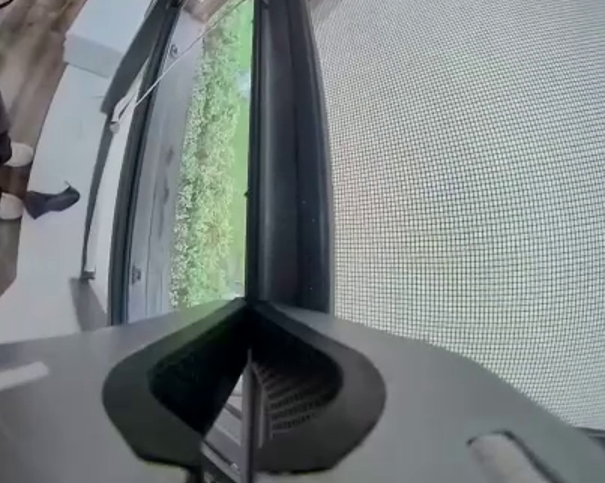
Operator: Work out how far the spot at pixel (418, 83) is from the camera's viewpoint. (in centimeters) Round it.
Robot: From the lens, the spot at pixel (418, 83) is about 25 cm away.
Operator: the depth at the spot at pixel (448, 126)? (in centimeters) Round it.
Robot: The range from the camera to the spot at pixel (448, 126) is 23 cm.
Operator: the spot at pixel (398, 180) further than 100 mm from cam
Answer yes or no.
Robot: Yes
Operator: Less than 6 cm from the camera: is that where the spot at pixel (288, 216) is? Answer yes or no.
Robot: No
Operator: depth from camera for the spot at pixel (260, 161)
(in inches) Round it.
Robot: The camera is separated from the spot at pixel (260, 161) by 5 in.
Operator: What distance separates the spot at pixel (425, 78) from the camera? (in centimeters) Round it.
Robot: The spot at pixel (425, 78) sits 24 cm from the camera.
